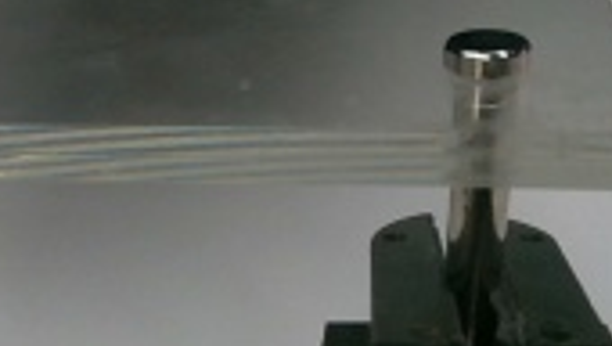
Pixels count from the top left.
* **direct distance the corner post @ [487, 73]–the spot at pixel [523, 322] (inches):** 1.0
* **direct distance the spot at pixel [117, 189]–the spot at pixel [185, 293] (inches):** 1.7
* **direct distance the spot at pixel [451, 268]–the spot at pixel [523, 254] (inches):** 0.4
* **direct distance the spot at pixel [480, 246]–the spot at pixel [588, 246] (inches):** 4.1
